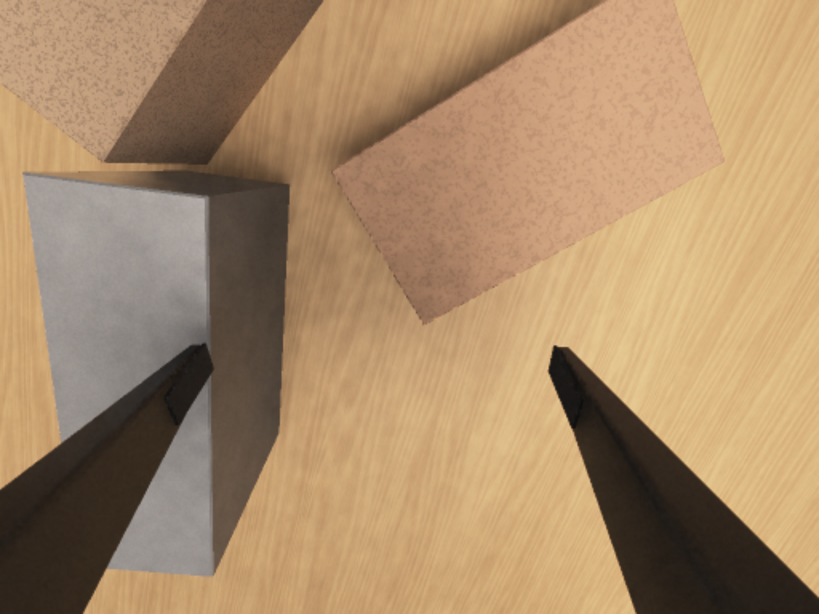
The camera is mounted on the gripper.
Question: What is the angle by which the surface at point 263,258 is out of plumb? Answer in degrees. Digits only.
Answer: 0

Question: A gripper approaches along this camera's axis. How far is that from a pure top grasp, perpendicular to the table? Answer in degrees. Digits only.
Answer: 18

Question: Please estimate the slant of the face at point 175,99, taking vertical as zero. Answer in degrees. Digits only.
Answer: 0

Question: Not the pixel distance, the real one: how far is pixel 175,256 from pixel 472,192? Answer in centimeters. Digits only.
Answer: 12

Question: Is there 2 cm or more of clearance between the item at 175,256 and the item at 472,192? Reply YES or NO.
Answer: YES

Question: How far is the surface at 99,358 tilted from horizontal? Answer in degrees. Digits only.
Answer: 0

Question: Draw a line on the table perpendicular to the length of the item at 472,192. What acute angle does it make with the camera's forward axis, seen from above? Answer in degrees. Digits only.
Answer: 30

